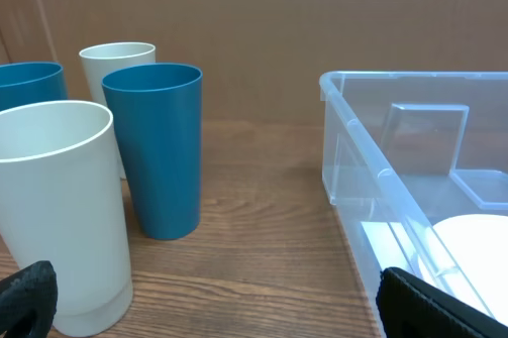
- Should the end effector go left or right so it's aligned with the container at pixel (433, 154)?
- Right, judging by the image.
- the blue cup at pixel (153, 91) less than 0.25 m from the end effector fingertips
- Yes.
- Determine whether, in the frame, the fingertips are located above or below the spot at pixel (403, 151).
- The fingertips appear below the spot at pixel (403, 151) in the frame.
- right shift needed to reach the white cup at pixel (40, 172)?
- No.
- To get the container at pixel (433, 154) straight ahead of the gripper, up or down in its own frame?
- Move down.
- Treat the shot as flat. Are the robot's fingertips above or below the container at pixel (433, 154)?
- In the shot, the robot's fingertips are below the container at pixel (433, 154).
